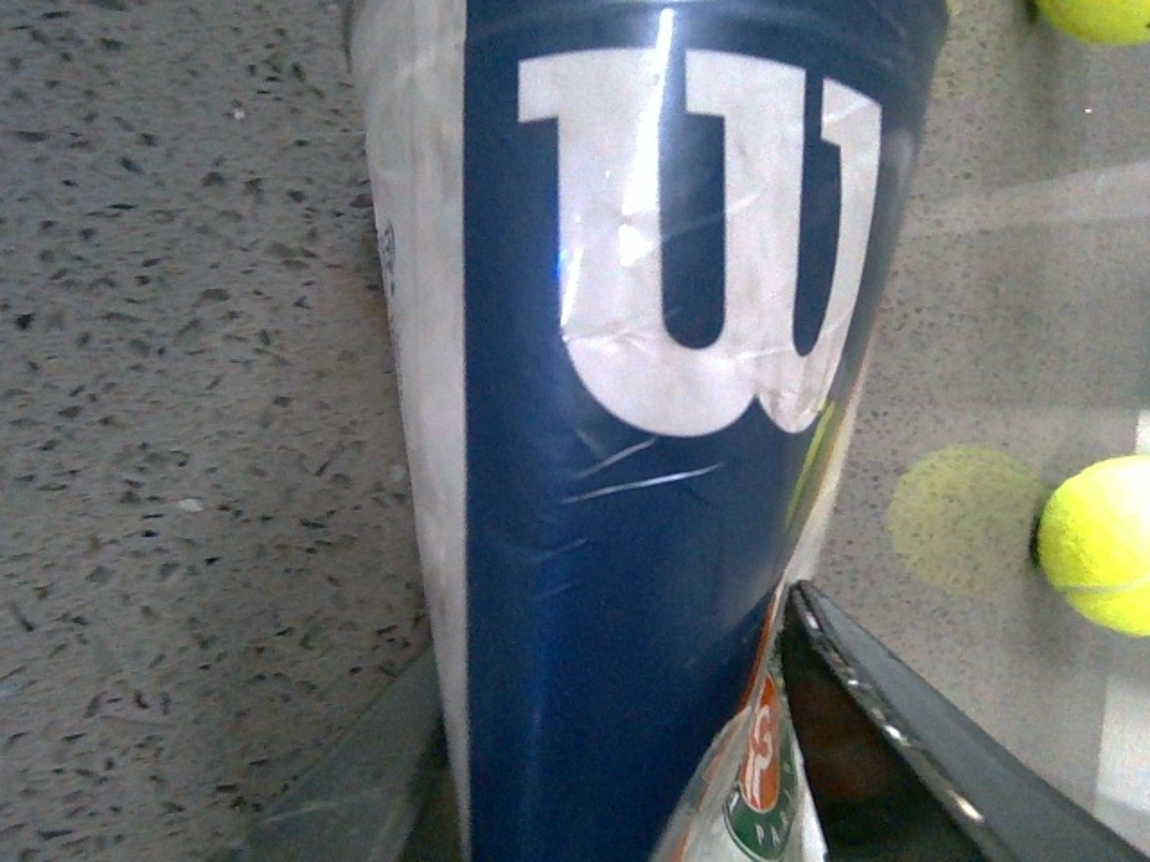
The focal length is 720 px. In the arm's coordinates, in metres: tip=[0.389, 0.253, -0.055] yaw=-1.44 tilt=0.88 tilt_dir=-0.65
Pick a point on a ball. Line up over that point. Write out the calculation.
Ball: pixel (1091, 537)
Where the gripper would land: (490, 572)
Gap right in the image: about 0.241 m
Gap up in the image: about 0.000 m
Image right, in the arm's axes = (cos(yaw), sin(yaw)) = (cos(-1.44), sin(-1.44)) = (0.130, -0.991)
Image up, in the arm's axes = (-sin(yaw), cos(yaw)) = (0.991, 0.130)
Move = gap right * image right + gap up * image up = 0.241 * (0.130, -0.991) + 0.000 * (0.991, 0.130) = (0.031, -0.239) m
New position = tip + move = (0.389, 0.253) + (0.031, -0.239) = (0.420, 0.014) m
Length of the move = sqrt(0.031^2 + (-0.239)^2) = 0.241 m
Lined up already (within 0.02 m)? 0.241 >= 0.02, so no
